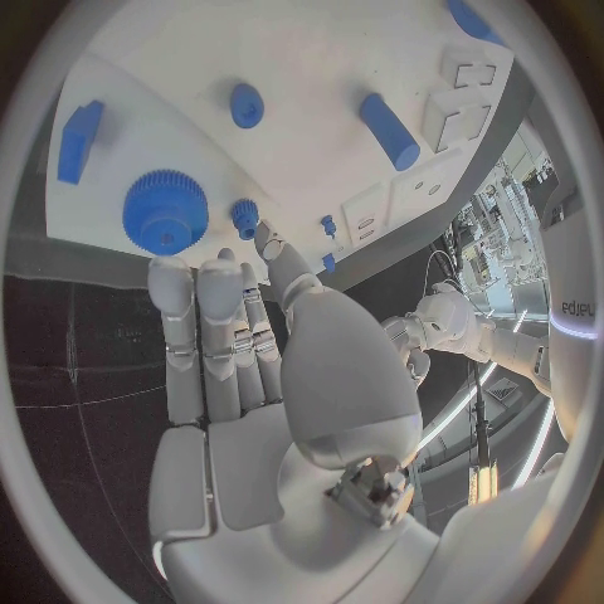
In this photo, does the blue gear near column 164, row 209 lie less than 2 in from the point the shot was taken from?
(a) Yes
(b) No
(b) No

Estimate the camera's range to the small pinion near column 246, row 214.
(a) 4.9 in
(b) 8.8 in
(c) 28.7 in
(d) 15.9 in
(a) 4.9 in

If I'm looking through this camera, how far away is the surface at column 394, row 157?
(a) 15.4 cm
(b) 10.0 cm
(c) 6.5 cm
(c) 6.5 cm

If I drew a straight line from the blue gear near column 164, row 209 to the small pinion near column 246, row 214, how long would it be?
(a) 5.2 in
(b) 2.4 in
(b) 2.4 in

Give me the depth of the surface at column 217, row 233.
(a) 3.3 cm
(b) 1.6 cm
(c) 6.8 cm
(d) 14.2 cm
(d) 14.2 cm

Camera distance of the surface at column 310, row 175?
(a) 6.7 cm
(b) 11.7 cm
(b) 11.7 cm

